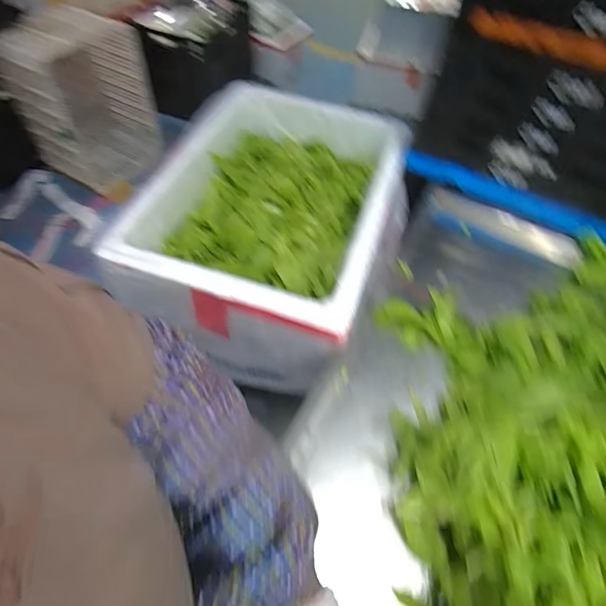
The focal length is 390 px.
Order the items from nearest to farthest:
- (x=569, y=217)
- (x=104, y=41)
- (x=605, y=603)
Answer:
(x=605, y=603), (x=569, y=217), (x=104, y=41)

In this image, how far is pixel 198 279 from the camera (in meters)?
0.562

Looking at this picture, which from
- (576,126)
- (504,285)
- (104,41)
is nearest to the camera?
(576,126)

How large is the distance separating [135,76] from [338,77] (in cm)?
95.4

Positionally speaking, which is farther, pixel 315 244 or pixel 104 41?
pixel 104 41

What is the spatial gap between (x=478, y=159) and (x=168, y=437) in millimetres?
665

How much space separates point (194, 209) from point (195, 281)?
262mm

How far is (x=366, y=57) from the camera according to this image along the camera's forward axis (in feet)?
6.277

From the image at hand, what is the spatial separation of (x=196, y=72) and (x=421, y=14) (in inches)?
44.38

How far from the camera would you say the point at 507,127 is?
63.3 centimetres

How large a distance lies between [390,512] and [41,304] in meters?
0.409

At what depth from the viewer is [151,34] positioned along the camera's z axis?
6.172 ft

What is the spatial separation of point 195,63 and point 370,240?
6.202 feet

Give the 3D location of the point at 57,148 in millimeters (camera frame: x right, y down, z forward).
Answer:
(-1102, -694, 1763)

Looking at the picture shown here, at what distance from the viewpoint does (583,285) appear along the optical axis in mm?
666

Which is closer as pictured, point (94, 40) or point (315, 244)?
point (315, 244)

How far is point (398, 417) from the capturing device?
0.481 metres

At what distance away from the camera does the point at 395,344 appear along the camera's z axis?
0.580 metres

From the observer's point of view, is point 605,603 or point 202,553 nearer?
point 202,553

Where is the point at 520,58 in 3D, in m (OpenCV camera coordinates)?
(0.315, -0.353, 0.557)

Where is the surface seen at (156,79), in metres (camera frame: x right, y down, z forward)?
(-0.747, -1.138, 1.984)

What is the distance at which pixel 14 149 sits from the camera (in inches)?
70.33

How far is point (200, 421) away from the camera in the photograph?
314mm
